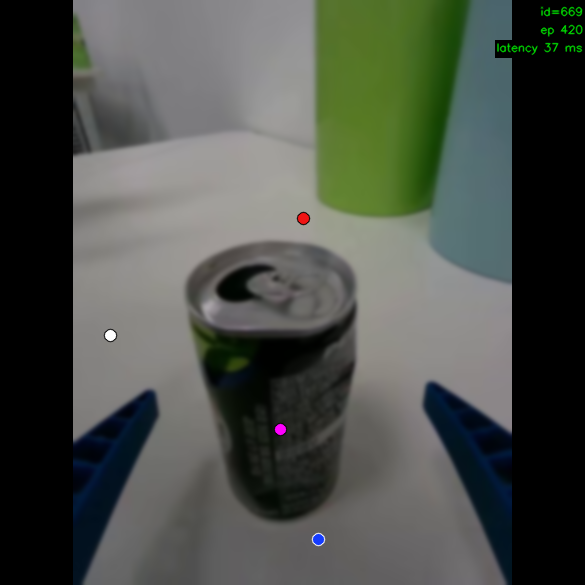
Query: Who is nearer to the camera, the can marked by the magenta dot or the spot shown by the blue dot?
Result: The can marked by the magenta dot.
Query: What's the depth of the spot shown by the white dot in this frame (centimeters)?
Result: 25 centimeters.
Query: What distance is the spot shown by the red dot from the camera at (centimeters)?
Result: 41 centimeters.
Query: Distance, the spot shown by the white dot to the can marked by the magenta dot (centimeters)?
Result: 18 centimeters.
